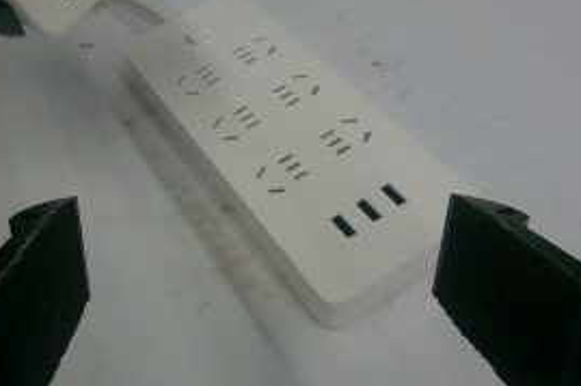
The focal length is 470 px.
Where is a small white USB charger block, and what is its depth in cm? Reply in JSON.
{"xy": [333, 188], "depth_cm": 21.7}
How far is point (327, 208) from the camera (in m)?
0.21
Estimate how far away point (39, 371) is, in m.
0.09
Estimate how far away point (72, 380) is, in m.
0.22
